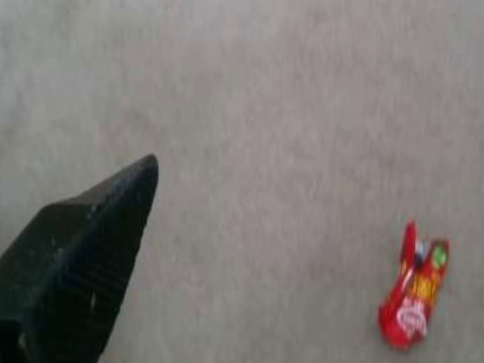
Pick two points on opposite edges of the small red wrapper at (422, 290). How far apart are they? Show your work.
Actual span: about 3.1 cm
Edges: (396, 282), (437, 295)
Apparent span = sqrt((437 - 396)^2 + (295 - 282)^2) = 43 px
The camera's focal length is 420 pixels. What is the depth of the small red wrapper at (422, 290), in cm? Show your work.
Depth = focal length * actual span / apparent span = 420 * 3.1 / 43 = 30.3 cm
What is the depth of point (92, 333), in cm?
8.7
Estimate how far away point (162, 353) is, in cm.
27.7
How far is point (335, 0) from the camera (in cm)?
43.3
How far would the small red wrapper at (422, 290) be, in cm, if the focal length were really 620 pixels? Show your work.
Depth = focal length * actual span / apparent span = 620 * 3.1 / 43 = 44.7 cm
